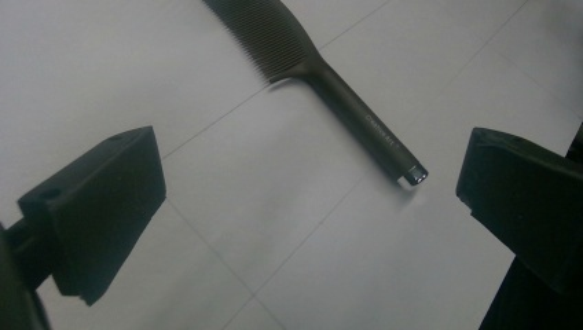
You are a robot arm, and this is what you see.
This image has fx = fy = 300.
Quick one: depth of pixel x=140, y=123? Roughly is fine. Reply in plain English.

It's 18 cm away.

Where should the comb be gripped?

By its handle, away from the teeth.

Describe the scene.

A dark comb with a long handle lies on a pale surface crossed by thin lines. Two dark gripper fingers reach in from the left and right sides. The comb's toothed end runs out of view at the top.

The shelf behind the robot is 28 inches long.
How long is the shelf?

The shelf is 28 inches long.

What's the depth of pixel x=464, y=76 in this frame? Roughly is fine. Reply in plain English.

The camera is 26 cm from pixel x=464, y=76.

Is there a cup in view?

No, there isn't.

